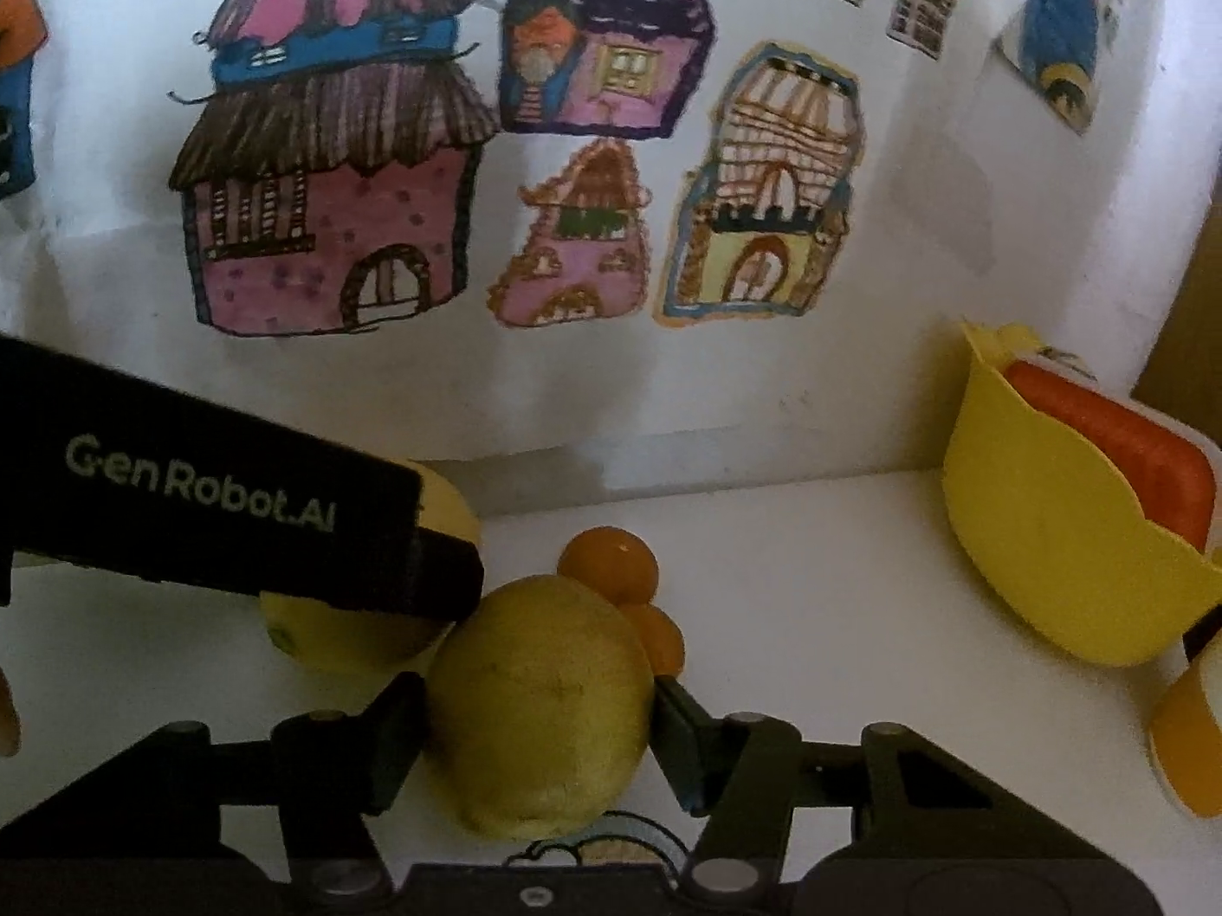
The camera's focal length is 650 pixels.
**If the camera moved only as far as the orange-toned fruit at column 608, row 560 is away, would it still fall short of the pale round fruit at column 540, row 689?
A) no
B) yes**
A) no

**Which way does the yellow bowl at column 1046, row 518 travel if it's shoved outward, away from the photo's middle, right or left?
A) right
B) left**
A) right

